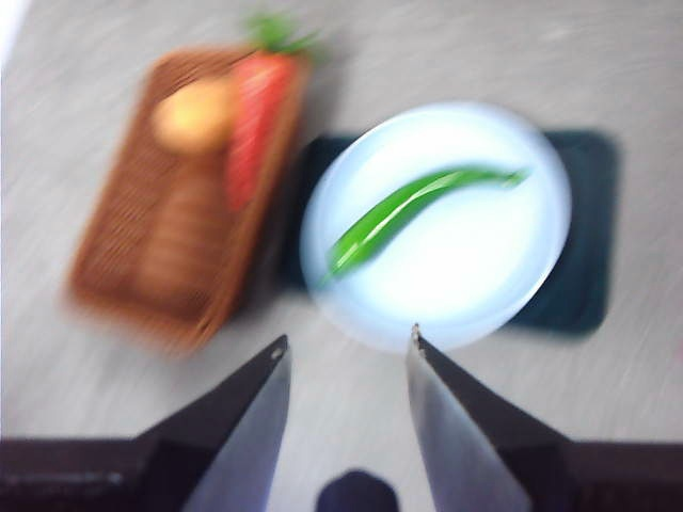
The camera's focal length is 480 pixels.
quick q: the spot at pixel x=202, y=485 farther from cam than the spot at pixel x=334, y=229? no
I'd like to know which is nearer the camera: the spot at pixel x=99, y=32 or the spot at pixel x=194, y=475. the spot at pixel x=194, y=475
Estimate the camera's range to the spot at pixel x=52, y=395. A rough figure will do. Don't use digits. five hundred seven millimetres
